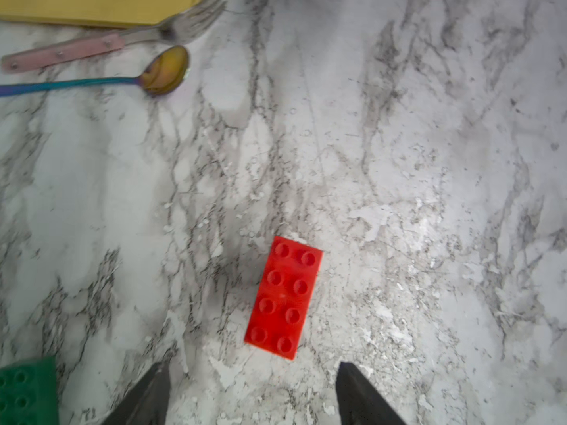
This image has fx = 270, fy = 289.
Prompt: Is the green brick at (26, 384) further left than the gripper is? (yes/no)
Response: Yes

Prompt: please estimate depth for the green brick
Roughly is fine.
Response: About 19 centimeters

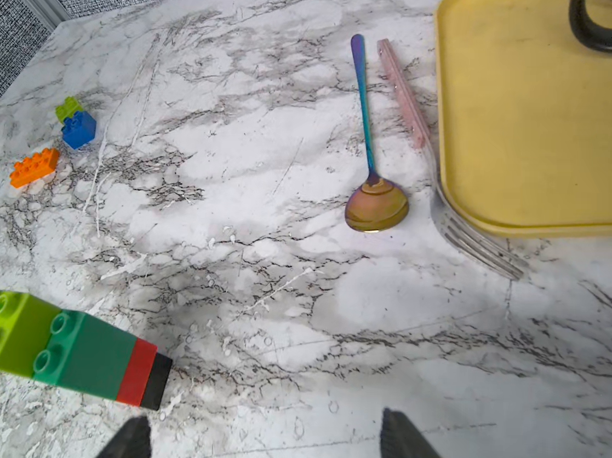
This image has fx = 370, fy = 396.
Prompt: Is the lime brick at (3, 340) further left than the gripper is? (yes/no)
Response: Yes

Prompt: please estimate depth for the spoon
Roughly is fine.
Response: About 23 centimeters

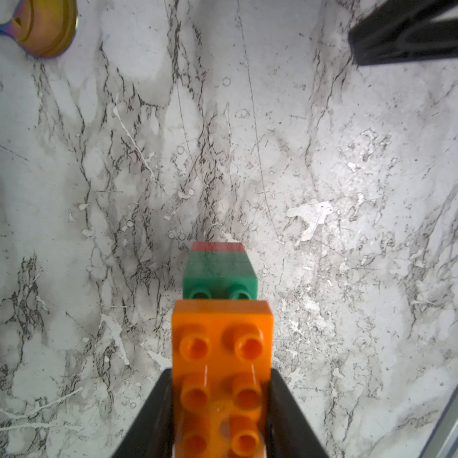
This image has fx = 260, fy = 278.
Prompt: please estimate depth for the orange brick at (221, 330)
Roughly is fine.
Response: About 7 centimeters

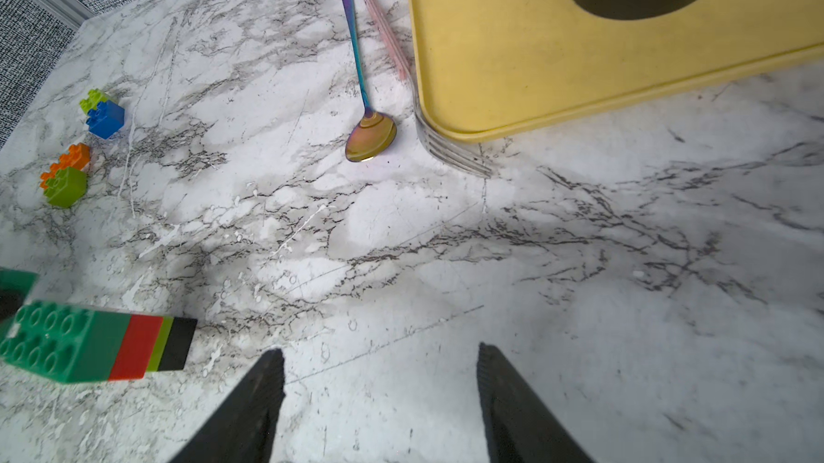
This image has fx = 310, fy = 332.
Prompt: please estimate depth for the spoon
Roughly is fine.
Response: About 22 centimeters

